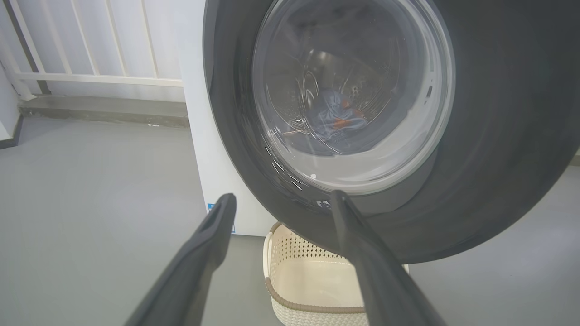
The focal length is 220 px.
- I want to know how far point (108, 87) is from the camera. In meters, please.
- Estimated at 1.302 m.
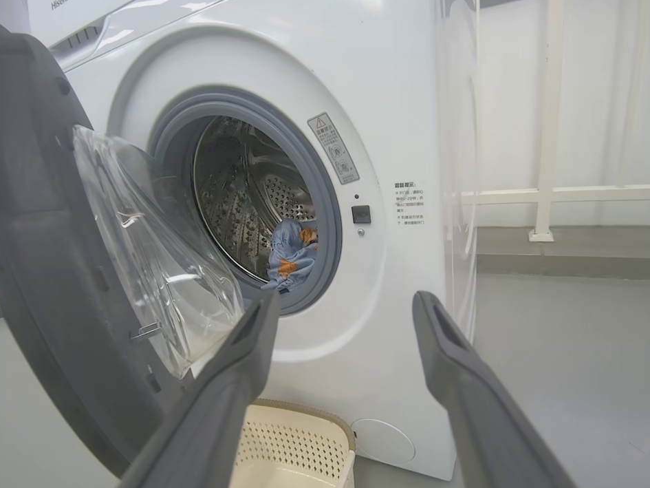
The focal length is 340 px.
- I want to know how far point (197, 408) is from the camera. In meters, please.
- Estimated at 0.063 m.
